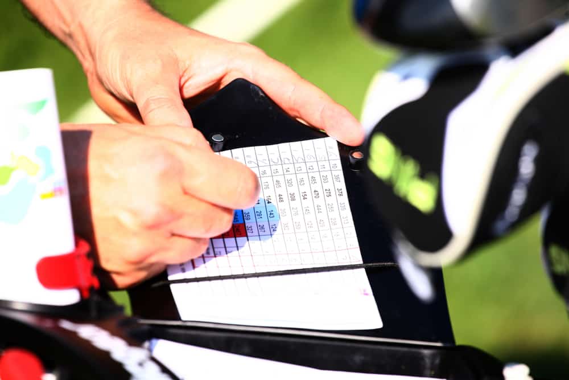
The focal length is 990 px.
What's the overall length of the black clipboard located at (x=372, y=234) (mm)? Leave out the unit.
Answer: 218
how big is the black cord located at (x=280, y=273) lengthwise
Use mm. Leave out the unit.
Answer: 152
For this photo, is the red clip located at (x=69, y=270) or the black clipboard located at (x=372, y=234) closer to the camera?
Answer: red clip
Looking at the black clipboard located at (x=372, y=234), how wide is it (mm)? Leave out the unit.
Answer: 149
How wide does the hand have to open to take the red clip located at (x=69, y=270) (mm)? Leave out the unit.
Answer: 26
